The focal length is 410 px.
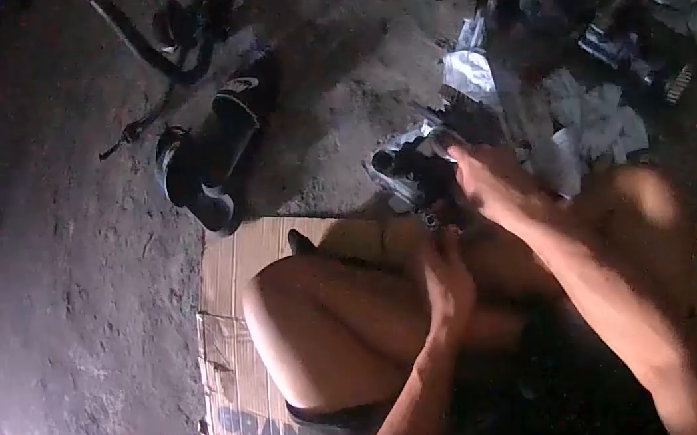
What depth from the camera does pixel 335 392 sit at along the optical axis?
0.460 m

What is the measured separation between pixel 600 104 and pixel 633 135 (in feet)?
0.232

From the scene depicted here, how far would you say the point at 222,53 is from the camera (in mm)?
818

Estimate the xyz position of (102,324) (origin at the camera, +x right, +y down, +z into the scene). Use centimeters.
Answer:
(-70.7, 27.9, 96.7)

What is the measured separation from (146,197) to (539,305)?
870 mm

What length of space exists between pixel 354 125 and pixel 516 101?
0.911 feet

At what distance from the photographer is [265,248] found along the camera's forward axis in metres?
0.761

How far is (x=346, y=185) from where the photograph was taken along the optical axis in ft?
2.307

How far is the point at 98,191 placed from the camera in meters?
1.000

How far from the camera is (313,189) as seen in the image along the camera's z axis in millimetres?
726

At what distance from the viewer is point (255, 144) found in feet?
2.528

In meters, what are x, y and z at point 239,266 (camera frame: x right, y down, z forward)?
(-0.214, 0.092, 0.775)

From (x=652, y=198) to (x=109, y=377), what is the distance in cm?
126.7

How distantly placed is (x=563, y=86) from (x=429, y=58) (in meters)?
0.237

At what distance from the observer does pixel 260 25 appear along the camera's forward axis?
2.612 ft

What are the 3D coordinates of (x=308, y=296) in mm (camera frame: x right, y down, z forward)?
(-52, 99, 513)

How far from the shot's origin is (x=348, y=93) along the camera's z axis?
0.714 m
